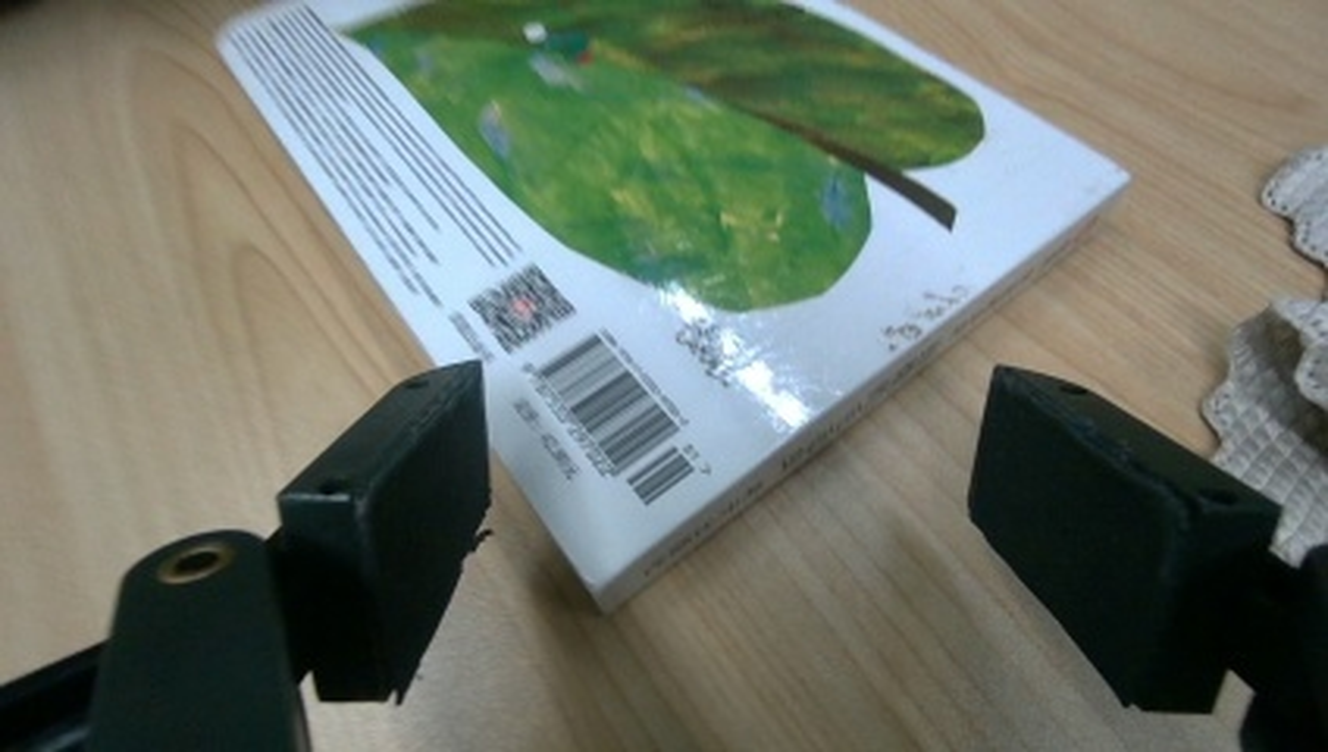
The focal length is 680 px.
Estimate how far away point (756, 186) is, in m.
0.133
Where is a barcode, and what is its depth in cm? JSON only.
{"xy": [606, 399], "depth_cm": 11.3}
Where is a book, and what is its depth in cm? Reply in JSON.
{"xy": [690, 205], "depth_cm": 13.2}
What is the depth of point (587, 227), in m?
0.132
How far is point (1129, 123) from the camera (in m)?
0.162
